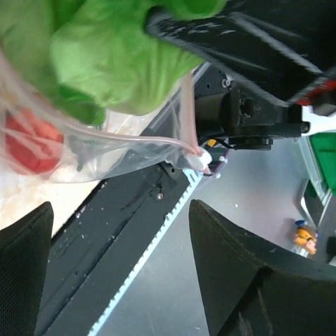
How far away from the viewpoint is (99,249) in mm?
356

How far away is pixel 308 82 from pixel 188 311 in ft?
1.428

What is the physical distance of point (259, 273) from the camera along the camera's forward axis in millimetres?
78

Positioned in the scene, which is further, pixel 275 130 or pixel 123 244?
pixel 123 244

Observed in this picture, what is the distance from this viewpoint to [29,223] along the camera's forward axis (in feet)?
0.348

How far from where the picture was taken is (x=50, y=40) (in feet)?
0.402

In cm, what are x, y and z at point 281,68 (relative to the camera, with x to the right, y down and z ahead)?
(5.3, -4.7, 15.3)

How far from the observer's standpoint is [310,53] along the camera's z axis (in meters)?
0.140

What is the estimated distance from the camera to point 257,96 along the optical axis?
352mm

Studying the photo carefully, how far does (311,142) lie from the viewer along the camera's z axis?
78.0 cm

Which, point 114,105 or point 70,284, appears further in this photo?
point 70,284

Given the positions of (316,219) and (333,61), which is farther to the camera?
(316,219)

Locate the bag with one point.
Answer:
[115, 157]

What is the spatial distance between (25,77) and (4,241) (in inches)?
3.40

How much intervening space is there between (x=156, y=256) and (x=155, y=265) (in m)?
0.012

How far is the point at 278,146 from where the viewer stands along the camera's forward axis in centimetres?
67.5

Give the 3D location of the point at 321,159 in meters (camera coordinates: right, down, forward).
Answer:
(0.370, -0.020, 0.798)

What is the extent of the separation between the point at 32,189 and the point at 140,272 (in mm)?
192
